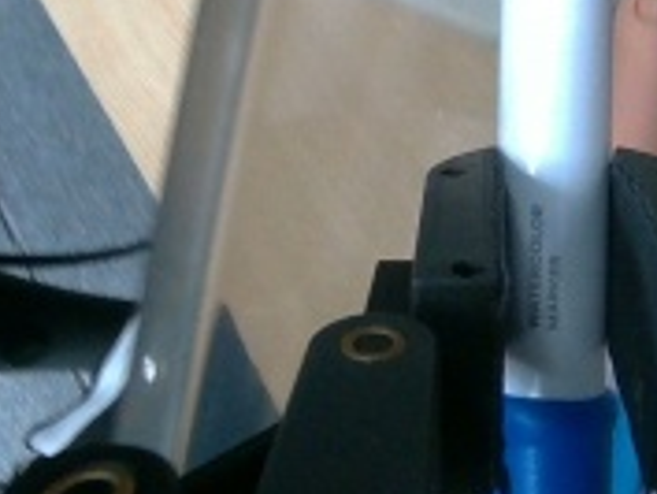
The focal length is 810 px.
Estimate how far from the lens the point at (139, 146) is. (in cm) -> Around 28.2 centimeters.
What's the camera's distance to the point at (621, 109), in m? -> Approximately 0.158 meters.
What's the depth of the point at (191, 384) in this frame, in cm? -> I'd estimate 26.5 centimeters.
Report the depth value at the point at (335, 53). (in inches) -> The depth is 9.3 inches.
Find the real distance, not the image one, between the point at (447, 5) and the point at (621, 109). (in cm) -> Best guess: 7.1 centimeters.
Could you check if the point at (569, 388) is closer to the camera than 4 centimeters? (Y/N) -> N.
